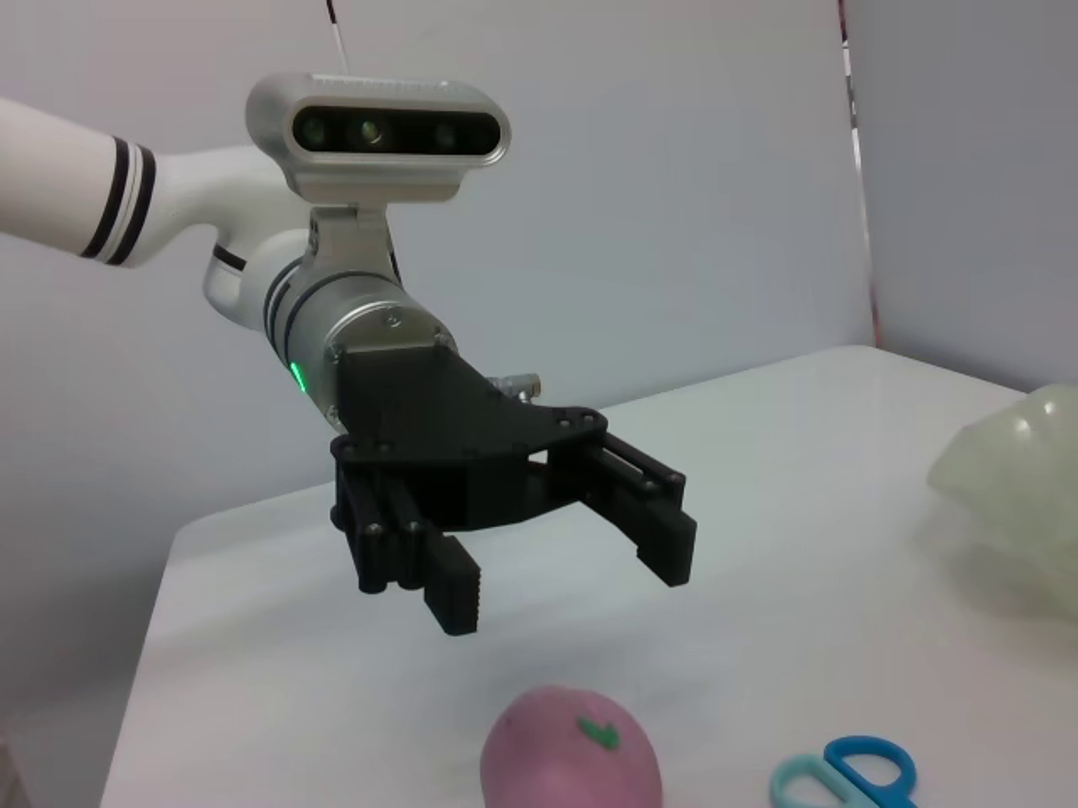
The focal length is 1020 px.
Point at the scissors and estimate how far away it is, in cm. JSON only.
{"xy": [829, 770], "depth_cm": 36.8}
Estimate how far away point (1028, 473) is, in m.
0.510
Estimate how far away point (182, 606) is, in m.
0.640
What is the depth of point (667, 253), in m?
0.855
